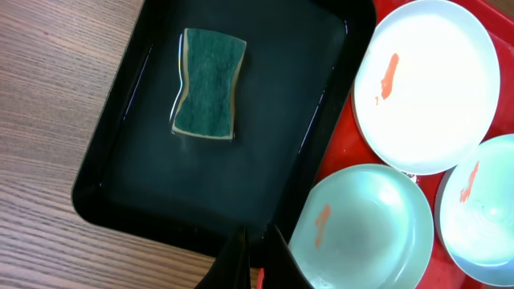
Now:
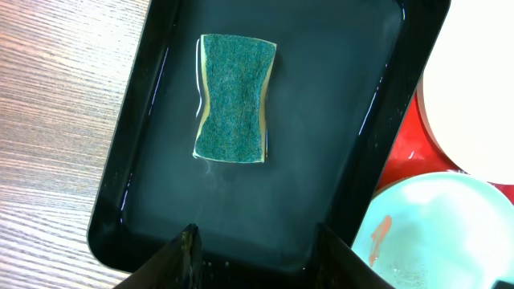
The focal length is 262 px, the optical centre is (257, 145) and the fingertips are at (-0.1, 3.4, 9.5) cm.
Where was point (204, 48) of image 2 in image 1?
[187, 39]
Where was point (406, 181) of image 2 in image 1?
[342, 171]
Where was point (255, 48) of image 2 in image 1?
[229, 43]
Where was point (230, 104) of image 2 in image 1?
[206, 87]
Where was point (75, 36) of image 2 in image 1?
[69, 19]
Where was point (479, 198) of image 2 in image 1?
[398, 186]
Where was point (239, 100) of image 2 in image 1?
[214, 85]
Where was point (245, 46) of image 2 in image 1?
[221, 40]
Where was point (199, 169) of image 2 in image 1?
[176, 144]
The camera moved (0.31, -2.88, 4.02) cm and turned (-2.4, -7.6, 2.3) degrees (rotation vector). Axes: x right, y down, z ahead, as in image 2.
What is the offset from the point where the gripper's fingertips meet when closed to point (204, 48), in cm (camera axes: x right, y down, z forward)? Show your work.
Same point in image 1: (187, 39)
Lens distortion: small
Corrected for the turn = (187, 39) rotated by (2.4, 7.6, -2.3) degrees = (218, 31)
Disparity in y = 31 - 48 = -17 px
Pixels from centre = 31 - 145 = -114 px
Depth = (focal length * move down - pixels from centre * move ahead) / disparity = (262 * (-2.88) - (-114) * 4.02) / (-17) = (-754.56 - (-458.28)) / (-17) = -296.28 / (-17) = 17.4 cm
Right of the camera = (x - centre x) * depth / focal length = (204 - 257) * 17.4 / 262 = -3.5 cm
Down from the camera = (y - centre y) * depth / focal length = (48 - 145) * 17.4 / 262 = -6.4 cm
From the fingertips = (right, down, depth) - fingertips = (-3.5, -6.4, 17.4) - (-0.1, 3.4, 9.5) = (-3.4, -9.8, 7.9) cm
Is that point where the fingertips would close? no
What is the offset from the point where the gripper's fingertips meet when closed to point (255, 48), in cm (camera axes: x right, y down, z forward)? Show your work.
Same point in image 1: (229, 43)
Lens distortion: small
Corrected for the turn = (229, 43) rotated by (2.4, 7.6, -2.3) degrees = (259, 31)
Disparity in y = 31 - 48 = -17 px
Pixels from centre = 31 - 145 = -114 px
Depth = (focal length * move down - pixels from centre * move ahead) / disparity = (262 * (-2.88) - (-114) * 4.02) / (-17) = (-754.56 - (-458.28)) / (-17) = -296.28 / (-17) = 17.4 cm
Right of the camera = (x - centre x) * depth / focal length = (255 - 257) * 17.4 / 262 = -0.1 cm
Down from the camera = (y - centre y) * depth / focal length = (48 - 145) * 17.4 / 262 = -6.4 cm
From the fingertips = (right, down, depth) - fingertips = (-0.1, -6.4, 17.4) - (-0.1, 3.4, 9.5) = (0.0, -9.8, 7.9) cm
Is that point where the fingertips would close? no
